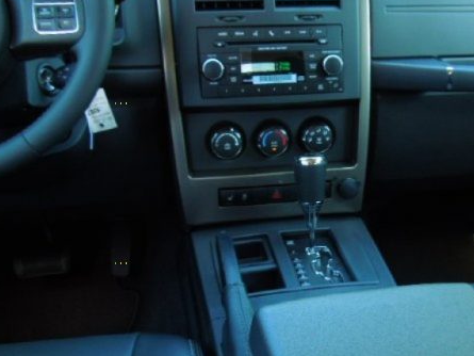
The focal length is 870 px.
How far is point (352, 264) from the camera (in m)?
1.047
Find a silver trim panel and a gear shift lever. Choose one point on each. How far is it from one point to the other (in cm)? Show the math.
Silver trim panel: pixel (211, 185), depth ≈ 106.6 cm
Gear shift lever: pixel (311, 189), depth ≈ 101.5 cm
Gap across the image ≈ 12.3 cm
Depth gap = 106.6 − 101.5 = 5.1 cm
Distance = √(gap across the image² + depth gap²) = √(12.3² + 5.1²) = 13.3 cm
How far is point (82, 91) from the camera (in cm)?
82.2
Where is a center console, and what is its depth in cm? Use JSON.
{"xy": [263, 61], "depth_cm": 101.3}
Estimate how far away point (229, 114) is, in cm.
103.8
